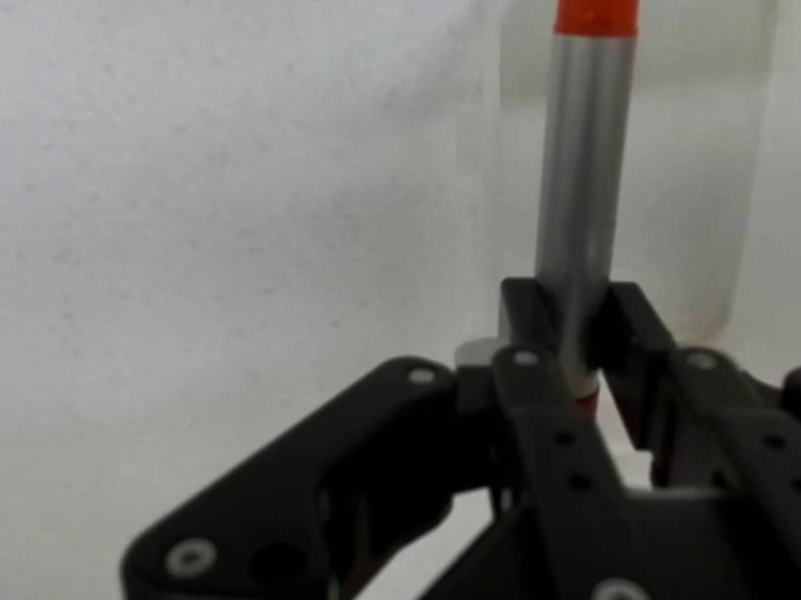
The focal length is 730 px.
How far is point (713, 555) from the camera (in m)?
0.086
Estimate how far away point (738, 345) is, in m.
0.335
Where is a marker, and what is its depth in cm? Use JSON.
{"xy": [596, 21], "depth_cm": 14.4}
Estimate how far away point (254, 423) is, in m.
0.338
